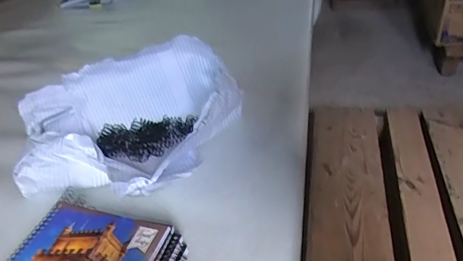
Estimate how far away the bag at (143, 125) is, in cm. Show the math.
Edges: (14, 168), (243, 94)
Actual size ≈ 35.2 cm
Size in the image = √((243 − 14)² + (168 − 94)²) = 241 px
Focal length ≈ 400 px
Depth = focal length × actual size ÷ size in the image = 400 × 35.2 ÷ 241 = 58.4 cm
